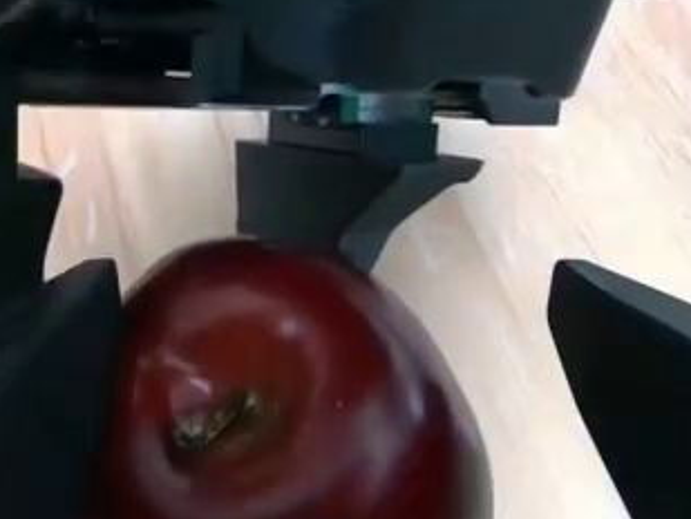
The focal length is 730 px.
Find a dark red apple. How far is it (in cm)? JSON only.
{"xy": [296, 464], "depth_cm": 8.6}
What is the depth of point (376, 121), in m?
0.142
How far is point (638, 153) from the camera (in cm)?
20.0
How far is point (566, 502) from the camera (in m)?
0.155
